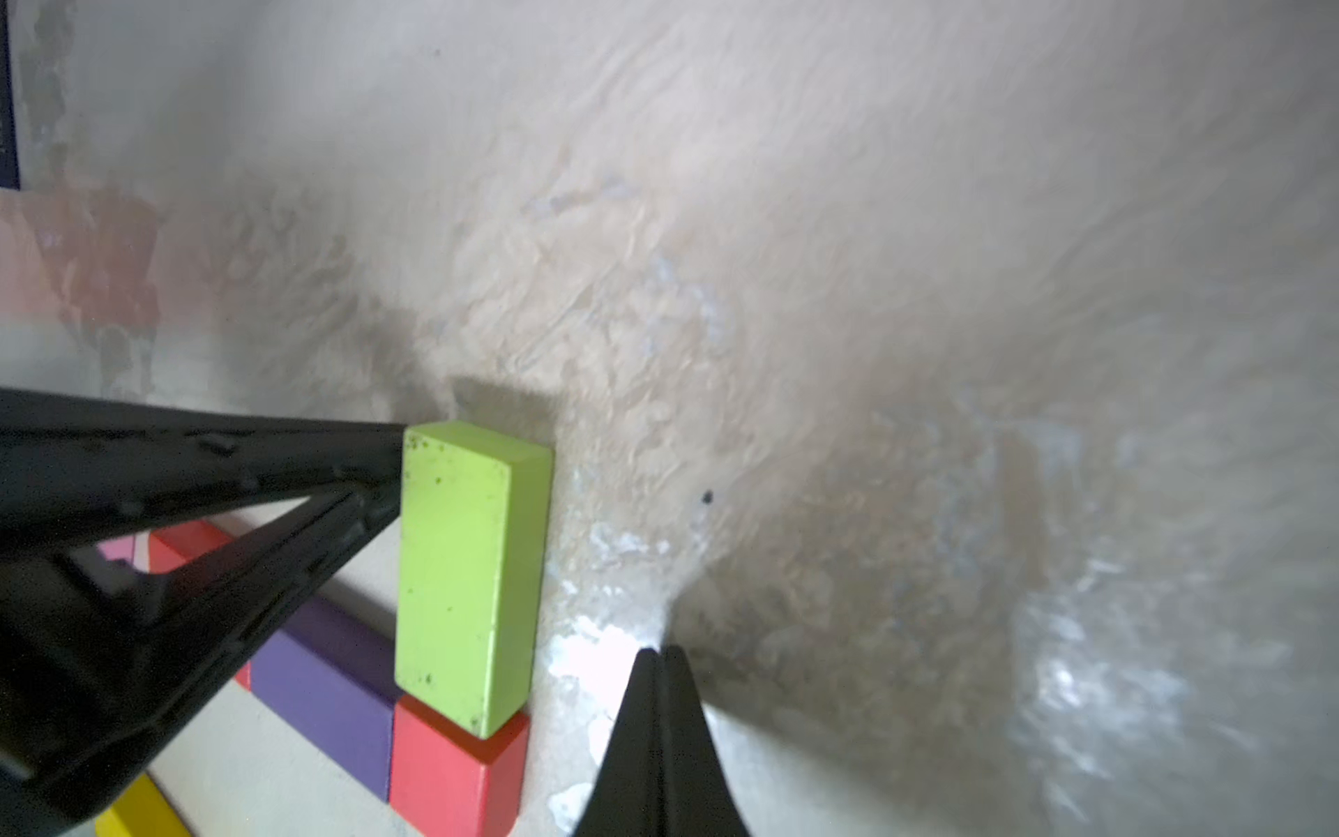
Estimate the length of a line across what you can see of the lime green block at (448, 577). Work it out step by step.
Actual size ≈ 3.3 cm
Opposite edges: (399, 573), (540, 587)
Apparent size = √((540 - 399)² + (587 - 573)²) = 142 px
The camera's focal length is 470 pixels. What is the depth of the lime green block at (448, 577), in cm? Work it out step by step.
Distance from the camera = focal length · actual size / apparent size = 470 · 3.3 / 142 = 10.9 cm
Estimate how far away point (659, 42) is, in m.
0.086
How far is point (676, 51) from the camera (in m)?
0.085
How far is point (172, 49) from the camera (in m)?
0.148
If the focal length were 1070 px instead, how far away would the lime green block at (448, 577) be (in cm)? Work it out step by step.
Distance from the camera = focal length · actual size / apparent size = 1070 · 3.3 / 142 = 24.9 cm
